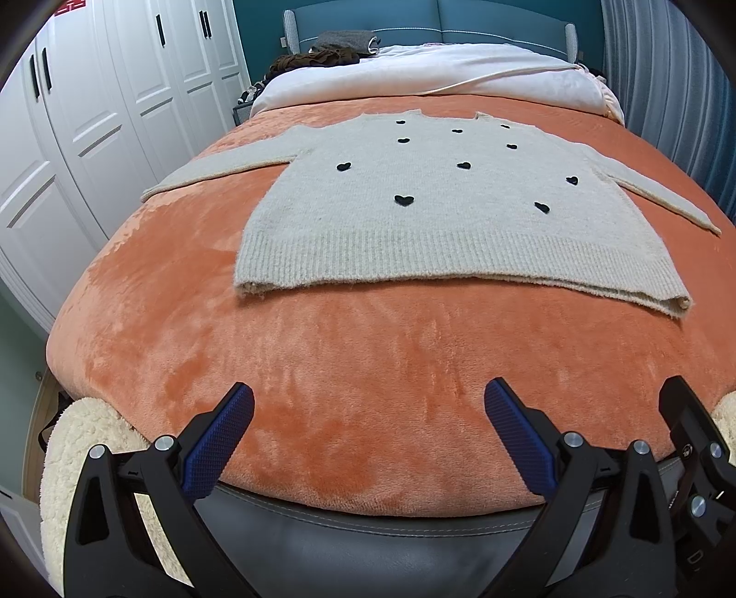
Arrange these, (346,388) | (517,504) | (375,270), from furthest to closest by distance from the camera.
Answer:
(375,270)
(346,388)
(517,504)

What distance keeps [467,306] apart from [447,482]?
112 millimetres

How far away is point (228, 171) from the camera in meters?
0.413

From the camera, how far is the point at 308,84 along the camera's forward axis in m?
0.750

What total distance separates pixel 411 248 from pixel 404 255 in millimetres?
11

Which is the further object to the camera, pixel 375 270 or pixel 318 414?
pixel 375 270

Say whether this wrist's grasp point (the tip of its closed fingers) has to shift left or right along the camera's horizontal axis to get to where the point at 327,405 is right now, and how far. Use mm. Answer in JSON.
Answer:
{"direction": "left", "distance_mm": 24}

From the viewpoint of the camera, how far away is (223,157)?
47.8 centimetres

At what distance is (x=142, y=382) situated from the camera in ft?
0.558

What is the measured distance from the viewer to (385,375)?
164 mm

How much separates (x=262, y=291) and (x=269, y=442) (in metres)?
0.113

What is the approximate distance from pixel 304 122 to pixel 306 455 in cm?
70.7

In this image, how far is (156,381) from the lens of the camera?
0.170 m

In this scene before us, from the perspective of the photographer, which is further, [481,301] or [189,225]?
[189,225]

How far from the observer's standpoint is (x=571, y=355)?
0.145 m

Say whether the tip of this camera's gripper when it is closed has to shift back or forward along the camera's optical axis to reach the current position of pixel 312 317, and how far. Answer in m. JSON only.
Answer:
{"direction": "forward", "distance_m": 0.067}

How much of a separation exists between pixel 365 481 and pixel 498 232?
0.690 ft

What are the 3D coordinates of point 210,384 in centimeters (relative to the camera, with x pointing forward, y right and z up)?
(16.9, -11.0, -5.9)

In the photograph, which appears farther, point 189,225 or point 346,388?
point 189,225

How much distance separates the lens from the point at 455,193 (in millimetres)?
262

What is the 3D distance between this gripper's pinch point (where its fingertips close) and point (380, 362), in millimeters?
41

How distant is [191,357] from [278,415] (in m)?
0.091

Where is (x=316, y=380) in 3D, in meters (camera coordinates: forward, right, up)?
(0.167, -0.032, -0.050)

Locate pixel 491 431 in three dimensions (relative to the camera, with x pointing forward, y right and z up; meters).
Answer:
(0.133, 0.068, -0.073)

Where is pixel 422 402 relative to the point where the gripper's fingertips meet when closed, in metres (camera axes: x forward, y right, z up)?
(0.020, 0.031, -0.023)

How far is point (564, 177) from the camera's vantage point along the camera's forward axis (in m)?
0.277

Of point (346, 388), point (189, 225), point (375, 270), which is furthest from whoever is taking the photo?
point (189, 225)
